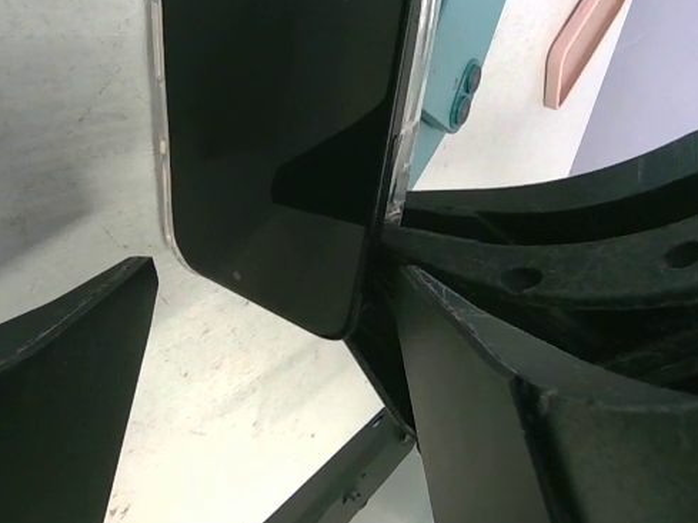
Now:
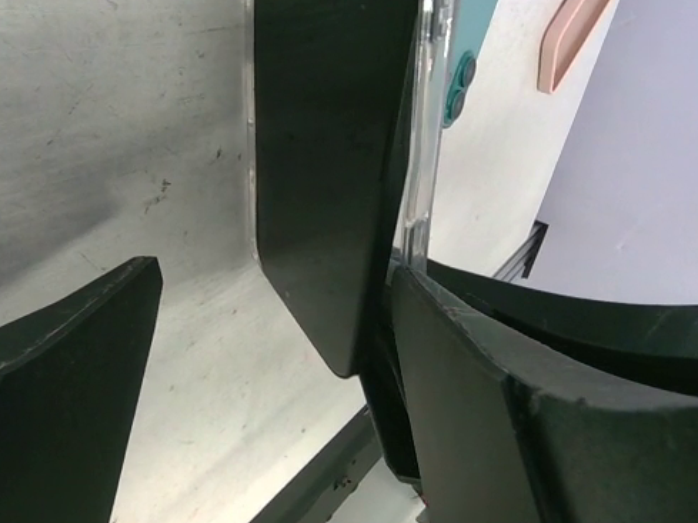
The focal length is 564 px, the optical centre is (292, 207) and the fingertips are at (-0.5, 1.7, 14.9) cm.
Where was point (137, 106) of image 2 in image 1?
[160, 91]
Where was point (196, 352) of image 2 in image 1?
[209, 340]
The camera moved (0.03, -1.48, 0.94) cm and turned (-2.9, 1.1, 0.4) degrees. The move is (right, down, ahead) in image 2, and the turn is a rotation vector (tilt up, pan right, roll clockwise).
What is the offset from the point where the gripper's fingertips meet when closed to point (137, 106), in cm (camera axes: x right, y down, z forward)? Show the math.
Same point in image 1: (160, 91)
Lens distortion: small
Without the rotation = (160, 91) rotated by (2.9, -1.1, -0.4) degrees = (146, 61)
Disparity in y = 61 − 106 = -45 px
Pixels from centre = 61 − 207 = -146 px
Depth = (focal length × move down − pixels from centre × move ahead) / disparity = (564 × (-1.48) − (-146) × 0.94) / (-45) = (-834.72 − (-137.24)) / (-45) = -697.48 / (-45) = 15.5 cm
Right of the camera = (x − centre x) × depth / focal length = (137 − 292) × 15.5 / 564 = -4.3 cm
Down from the camera = (y − centre y) × depth / focal length = (106 − 207) × 15.5 / 564 = -2.8 cm
Offset = (right, down, depth) − fingertips = (-4.3, -2.8, 15.5) − (-0.5, 1.7, 14.9) = (-3.8, -4.5, 0.6) cm
Between the fingers? no
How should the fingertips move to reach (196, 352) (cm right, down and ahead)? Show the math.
Same point in image 1: (209, 340)
Lens distortion: small
Without the rotation = (209, 340) rotated by (2.9, -1.1, -0.4) degrees = (200, 311)
Disparity in y = 311 − 352 = -41 px
Pixels from centre = 311 − 207 = 104 px
Depth = (focal length × move down − pixels from centre × move ahead) / disparity = (564 × (-1.48) − 104 × 0.94) / (-41) = (-834.72 − 97.76) / (-41) = -932.48 / (-41) = 22.7 cm
Right of the camera = (x − centre x) × depth / focal length = (196 − 292) × 22.7 / 564 = -3.9 cm
Down from the camera = (y − centre y) × depth / focal length = (352 − 207) × 22.7 / 564 = 5.8 cm
Offset = (right, down, depth) − fingertips = (-3.9, 5.8, 22.7) − (-0.5, 1.7, 14.9) = (-3.4, 4.1, 7.8) cm
Between the fingers? no
